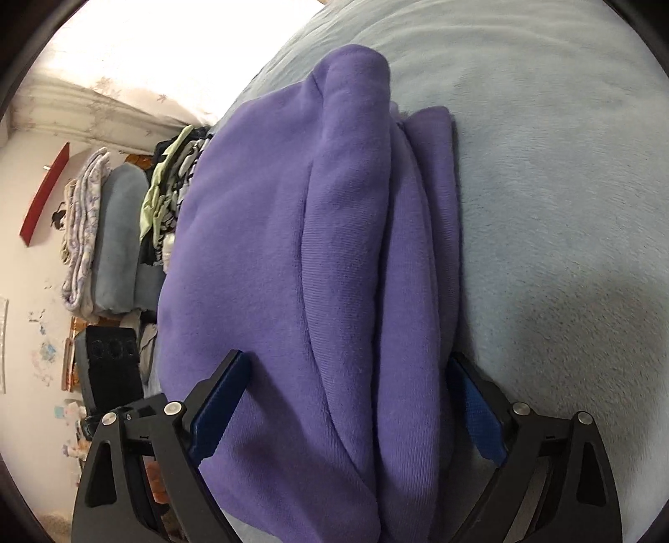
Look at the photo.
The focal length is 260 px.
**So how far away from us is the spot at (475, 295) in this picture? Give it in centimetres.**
I'd say 10.4 cm.

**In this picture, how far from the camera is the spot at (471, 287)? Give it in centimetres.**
10.7 cm from the camera.

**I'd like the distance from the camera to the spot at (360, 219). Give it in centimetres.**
Its depth is about 10.0 cm.

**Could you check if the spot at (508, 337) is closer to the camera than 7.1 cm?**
no

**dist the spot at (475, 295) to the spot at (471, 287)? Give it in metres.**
Roughly 0.004 m in a straight line.

